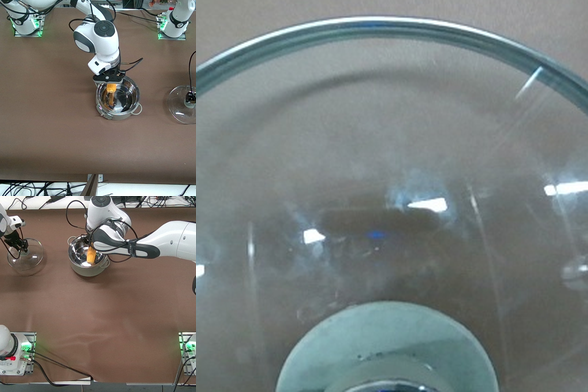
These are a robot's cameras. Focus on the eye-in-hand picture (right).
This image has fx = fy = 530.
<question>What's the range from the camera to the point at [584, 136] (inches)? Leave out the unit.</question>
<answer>9</answer>
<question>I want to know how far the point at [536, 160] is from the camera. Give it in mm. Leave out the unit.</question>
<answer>234</answer>
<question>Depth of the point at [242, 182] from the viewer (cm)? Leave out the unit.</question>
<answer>24</answer>
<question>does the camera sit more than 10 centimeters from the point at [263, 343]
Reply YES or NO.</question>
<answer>YES</answer>
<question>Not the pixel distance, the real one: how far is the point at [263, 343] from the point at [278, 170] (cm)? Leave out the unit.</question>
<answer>8</answer>
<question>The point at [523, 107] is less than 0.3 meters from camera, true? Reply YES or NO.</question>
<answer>YES</answer>
